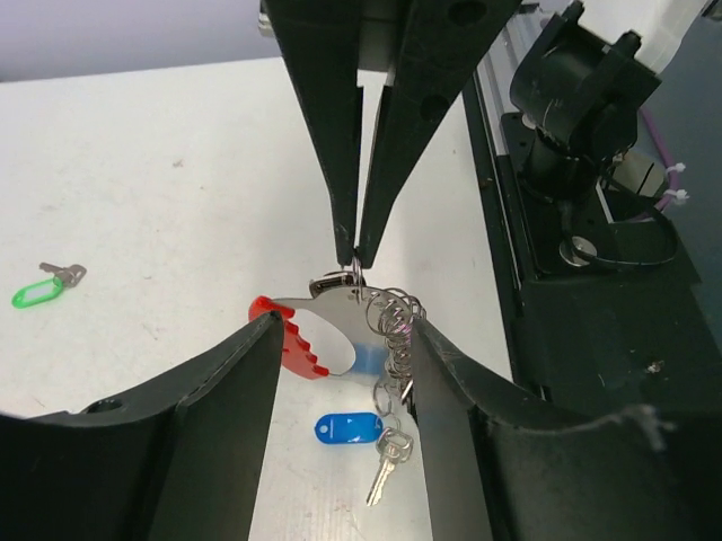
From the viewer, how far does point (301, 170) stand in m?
0.46

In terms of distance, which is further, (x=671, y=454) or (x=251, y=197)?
(x=251, y=197)

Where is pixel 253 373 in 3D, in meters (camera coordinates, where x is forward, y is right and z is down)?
(0.113, -0.027, 0.025)

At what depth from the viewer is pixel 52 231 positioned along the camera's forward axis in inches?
17.76

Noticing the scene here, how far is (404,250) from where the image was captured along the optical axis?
1.309ft

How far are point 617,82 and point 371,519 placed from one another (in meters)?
0.32

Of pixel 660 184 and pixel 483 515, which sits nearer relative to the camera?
pixel 483 515

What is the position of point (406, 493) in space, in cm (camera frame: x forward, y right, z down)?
(29.8, 3.2, 14.7)

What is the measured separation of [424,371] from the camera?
0.11 metres

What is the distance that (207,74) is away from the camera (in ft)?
1.85

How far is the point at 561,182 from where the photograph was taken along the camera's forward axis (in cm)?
37.7

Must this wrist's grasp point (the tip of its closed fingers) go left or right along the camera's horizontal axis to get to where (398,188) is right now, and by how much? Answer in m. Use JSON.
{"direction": "right", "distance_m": 0.018}

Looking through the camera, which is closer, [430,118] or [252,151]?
[430,118]

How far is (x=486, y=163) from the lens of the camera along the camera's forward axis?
0.45 metres

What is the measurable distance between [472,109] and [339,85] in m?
0.41

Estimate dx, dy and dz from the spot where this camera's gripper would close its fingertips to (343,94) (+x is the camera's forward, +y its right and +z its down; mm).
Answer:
(-29, 1, -67)

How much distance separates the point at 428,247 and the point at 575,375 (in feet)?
0.52

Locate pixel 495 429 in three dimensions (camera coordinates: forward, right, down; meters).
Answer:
(0.060, 0.019, 0.021)

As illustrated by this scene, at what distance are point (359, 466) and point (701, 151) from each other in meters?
0.43

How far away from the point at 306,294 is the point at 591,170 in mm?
261

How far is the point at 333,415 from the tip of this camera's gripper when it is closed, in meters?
0.20

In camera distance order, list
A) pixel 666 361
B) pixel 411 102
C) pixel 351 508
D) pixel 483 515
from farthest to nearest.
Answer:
1. pixel 666 361
2. pixel 351 508
3. pixel 411 102
4. pixel 483 515

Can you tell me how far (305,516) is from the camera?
296 mm

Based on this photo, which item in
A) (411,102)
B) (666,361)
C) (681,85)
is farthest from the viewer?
(681,85)

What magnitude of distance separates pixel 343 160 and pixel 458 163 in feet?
1.09

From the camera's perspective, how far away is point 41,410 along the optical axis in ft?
1.16

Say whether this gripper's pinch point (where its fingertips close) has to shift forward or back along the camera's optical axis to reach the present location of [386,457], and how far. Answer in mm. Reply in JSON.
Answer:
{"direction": "forward", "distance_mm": 161}
